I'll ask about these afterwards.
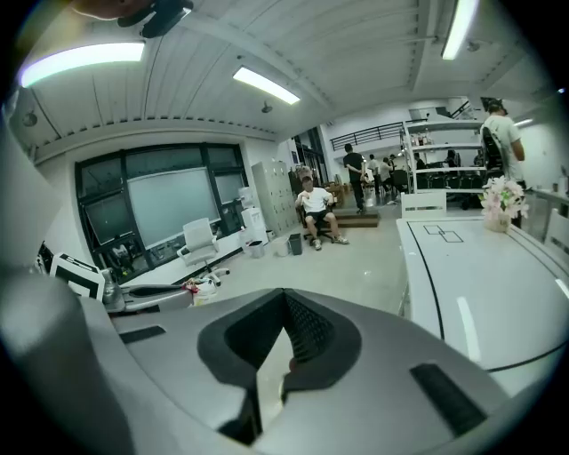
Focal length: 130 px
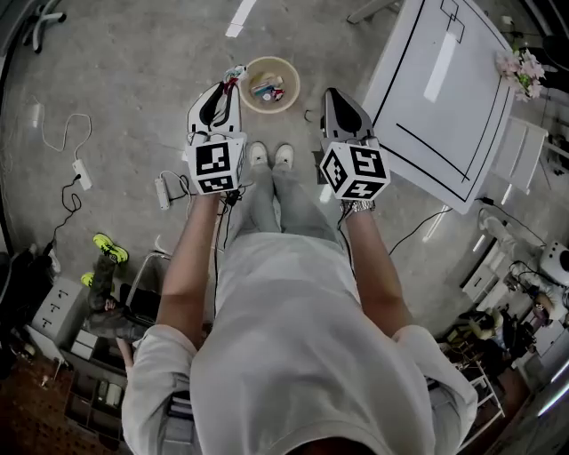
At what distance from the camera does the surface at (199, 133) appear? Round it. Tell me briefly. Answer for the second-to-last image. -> Close to 2.1m.
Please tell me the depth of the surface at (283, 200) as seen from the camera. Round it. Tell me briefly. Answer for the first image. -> It's about 3.4m away.
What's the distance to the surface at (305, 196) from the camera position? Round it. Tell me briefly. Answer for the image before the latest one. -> Depth: 2.3m.
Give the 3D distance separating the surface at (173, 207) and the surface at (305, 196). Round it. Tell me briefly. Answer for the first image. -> That's roughly 2.5m.
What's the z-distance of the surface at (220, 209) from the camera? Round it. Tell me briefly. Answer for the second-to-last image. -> Somewhere near 2.8m.
